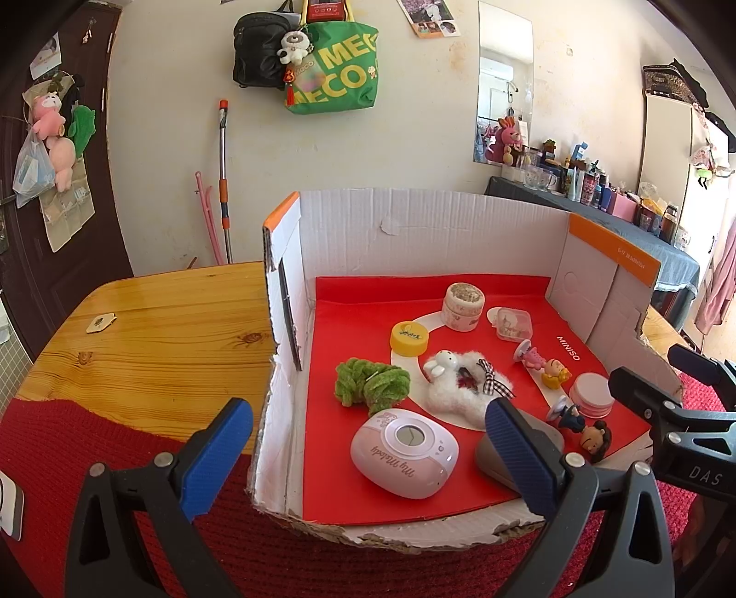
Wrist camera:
> Range to pixel (356,534)?
(1) 0.10 meters
(2) 0.17 meters
(3) 0.30 meters
1
> Judging by depth only, is pixel (455,217) nearer to the viewer than pixel (206,231)?
(1) No
(2) Yes
2
> Give the 3D distance separating pixel (441,140) and pixel (237,403).
(1) 2.48 meters
(2) 1.24 meters
(3) 1.75 meters
2
> Give me the depth of pixel (441,140).
(1) 0.56 meters
(2) 0.99 meters
2
> Please report the distance between the lens and pixel (237,403).
(1) 0.10 meters
(2) 0.21 meters
(3) 0.04 meters
(4) 0.02 meters
1
> Could you check which is nearer to the camera, pixel (354,523) or pixel (490,340)?
(1) pixel (354,523)
(2) pixel (490,340)
1
